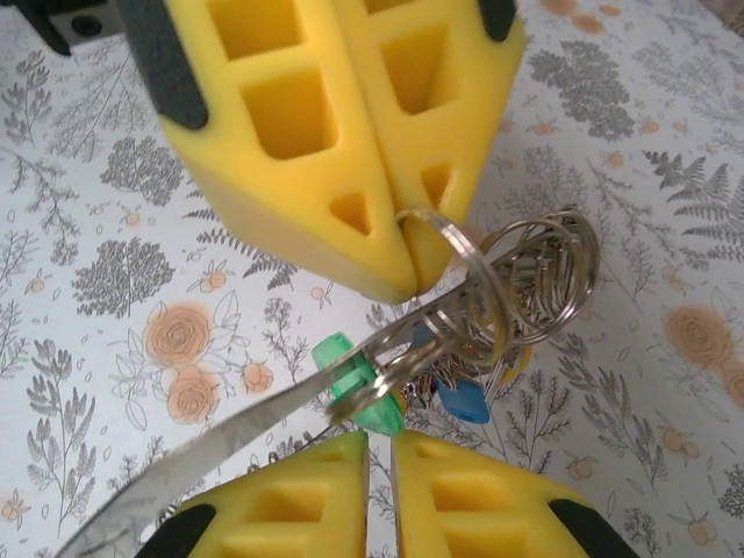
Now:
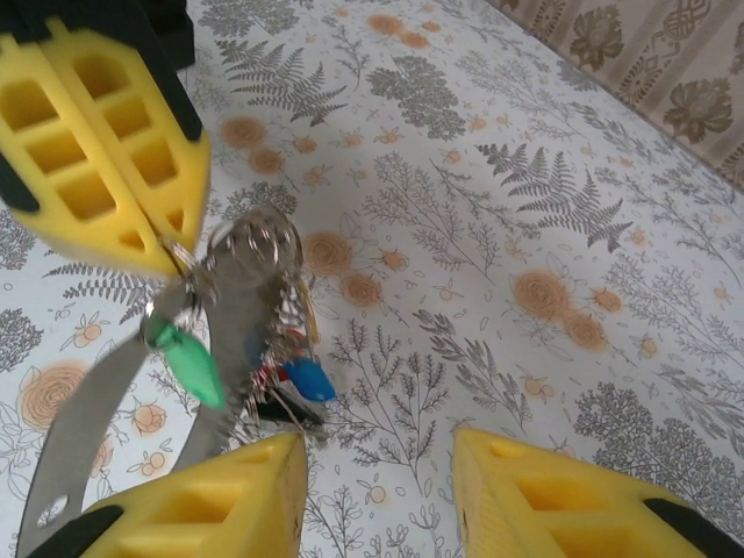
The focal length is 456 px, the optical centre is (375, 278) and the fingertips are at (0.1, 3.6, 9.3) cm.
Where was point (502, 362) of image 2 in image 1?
[640, 403]
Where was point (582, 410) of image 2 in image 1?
[733, 485]
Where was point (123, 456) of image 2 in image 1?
[228, 408]
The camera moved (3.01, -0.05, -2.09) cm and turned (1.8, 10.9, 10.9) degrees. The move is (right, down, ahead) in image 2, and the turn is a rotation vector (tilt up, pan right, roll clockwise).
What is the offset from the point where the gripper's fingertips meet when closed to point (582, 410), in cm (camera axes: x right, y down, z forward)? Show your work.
Same point in image 1: (733, 485)
Lens distortion: small
With the camera's turn undone = (733, 485) rotated by (-1.8, -10.9, -10.9) degrees = (642, 420)
Shift in x = 642 − 582 = 60 px
Pixels from centre = 642 − 375 = 267 px
Depth = (focal length × move right − pixels from centre × move ahead) ÷ shift = (456 × 3.01 − 267 × (-2.09)) ÷ 60 = (1372.56 − (-558.03)) ÷ 60 = 1930.59 ÷ 60 = 32.2 cm
Right of the camera ≈ 14.8 cm
Down from the camera ≈ 9.4 cm
Offset = (right, down, depth) − fingertips = (14.8, 9.4, 32.2) − (0.1, 3.6, 9.3) = (14.7, 5.8, 22.9) cm
Between the fingers? no
